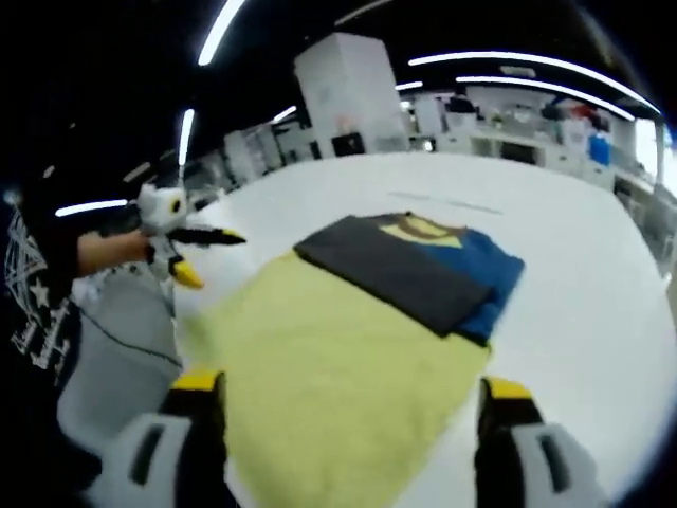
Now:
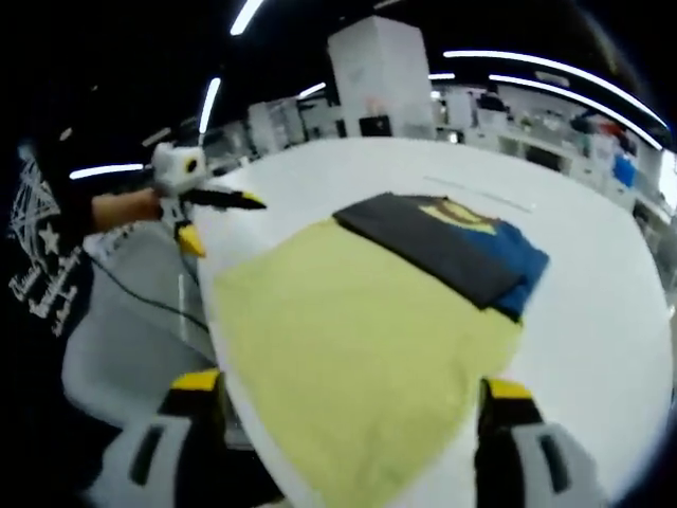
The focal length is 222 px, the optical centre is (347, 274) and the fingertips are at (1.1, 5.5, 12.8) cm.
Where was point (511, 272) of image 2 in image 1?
[478, 287]
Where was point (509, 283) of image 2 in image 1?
[474, 301]
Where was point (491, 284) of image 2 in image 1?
[453, 306]
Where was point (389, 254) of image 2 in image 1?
[346, 284]
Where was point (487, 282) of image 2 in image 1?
[447, 305]
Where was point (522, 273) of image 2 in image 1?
[492, 285]
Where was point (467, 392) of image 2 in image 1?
[424, 433]
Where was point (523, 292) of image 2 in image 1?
[493, 309]
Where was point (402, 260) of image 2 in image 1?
[359, 290]
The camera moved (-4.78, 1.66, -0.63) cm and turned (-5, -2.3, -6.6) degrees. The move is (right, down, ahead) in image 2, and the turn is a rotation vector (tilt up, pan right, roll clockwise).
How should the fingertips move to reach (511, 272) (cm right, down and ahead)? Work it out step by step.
Same point in image 1: (478, 287)
Lens distortion: too large to triangulate
Estimated depth: about 21.9 cm
Right of the camera: about 20.1 cm
Down from the camera: about -0.2 cm
Offset = (right, down, depth) - fingertips = (20.1, -0.2, 21.9) - (1.1, 5.5, 12.8) = (19.0, -5.7, 9.1) cm
Between the fingers? no
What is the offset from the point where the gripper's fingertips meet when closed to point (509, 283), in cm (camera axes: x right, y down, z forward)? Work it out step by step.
Same point in image 1: (474, 301)
Lens distortion: too large to triangulate
Estimated depth: about 20.7 cm
Right of the camera: about 18.7 cm
Down from the camera: about 1.0 cm
Offset = (right, down, depth) - fingertips = (18.7, 1.0, 20.7) - (1.1, 5.5, 12.8) = (17.6, -4.5, 7.9) cm
Between the fingers? no
